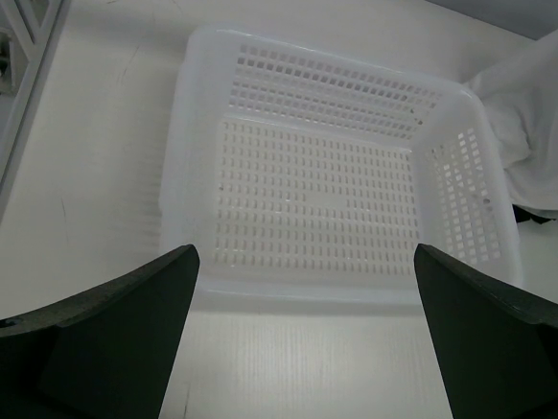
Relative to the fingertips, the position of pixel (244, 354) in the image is lower.
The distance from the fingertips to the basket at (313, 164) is 31.8 cm.
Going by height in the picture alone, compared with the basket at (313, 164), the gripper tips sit lower.
